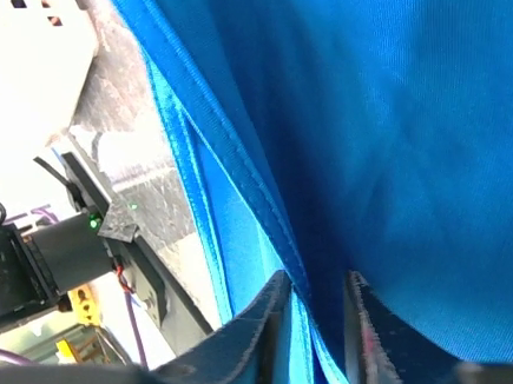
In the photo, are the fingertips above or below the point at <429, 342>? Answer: above
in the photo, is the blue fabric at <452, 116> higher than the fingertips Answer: yes
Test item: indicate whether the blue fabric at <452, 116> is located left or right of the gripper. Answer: right
